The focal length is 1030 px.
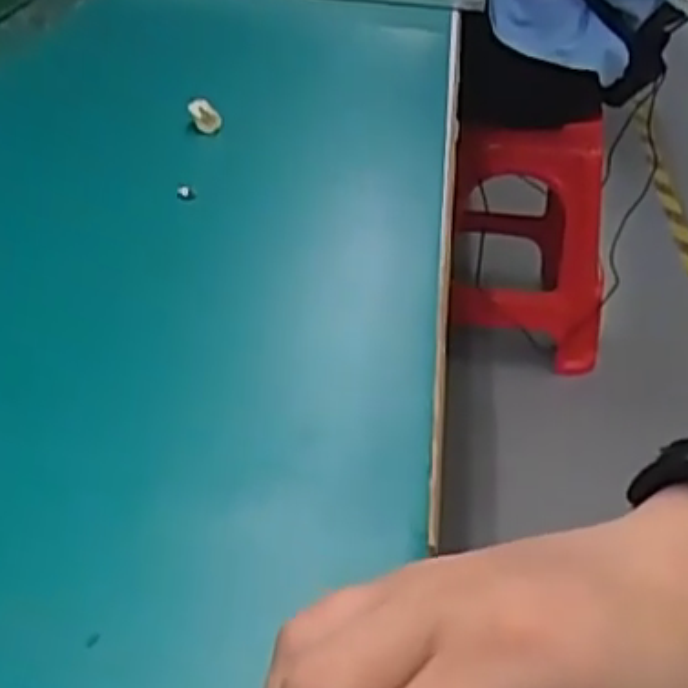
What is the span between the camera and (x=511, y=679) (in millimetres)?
217

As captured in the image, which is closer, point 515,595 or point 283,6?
point 515,595

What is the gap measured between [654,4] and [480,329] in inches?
21.88

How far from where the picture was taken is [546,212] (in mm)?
1998

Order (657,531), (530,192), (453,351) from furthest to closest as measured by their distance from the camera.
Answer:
1. (530,192)
2. (453,351)
3. (657,531)

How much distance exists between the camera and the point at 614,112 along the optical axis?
1.61 m

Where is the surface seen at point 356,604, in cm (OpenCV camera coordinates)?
(0.3, 6.2, 24.9)

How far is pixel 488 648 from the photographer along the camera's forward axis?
222mm

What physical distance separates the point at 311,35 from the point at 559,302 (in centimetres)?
88.8

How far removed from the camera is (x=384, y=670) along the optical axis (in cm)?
22.6

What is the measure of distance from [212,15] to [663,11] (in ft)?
2.62

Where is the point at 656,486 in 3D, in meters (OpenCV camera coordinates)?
(0.090, 0.041, 0.300)

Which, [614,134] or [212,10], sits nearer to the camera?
[212,10]

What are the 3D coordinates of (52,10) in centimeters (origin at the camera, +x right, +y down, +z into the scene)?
(-22.9, -26.3, 80.4)

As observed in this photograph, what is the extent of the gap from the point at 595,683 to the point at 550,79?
4.493ft

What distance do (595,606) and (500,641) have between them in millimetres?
27

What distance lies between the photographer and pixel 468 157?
161.5cm

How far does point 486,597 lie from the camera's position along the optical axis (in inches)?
9.26

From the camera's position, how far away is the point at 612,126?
5.370 feet

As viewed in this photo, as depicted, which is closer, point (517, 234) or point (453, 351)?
point (453, 351)

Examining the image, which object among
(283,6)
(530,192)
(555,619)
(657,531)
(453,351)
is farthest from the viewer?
(530,192)

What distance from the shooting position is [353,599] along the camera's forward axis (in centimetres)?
25.1
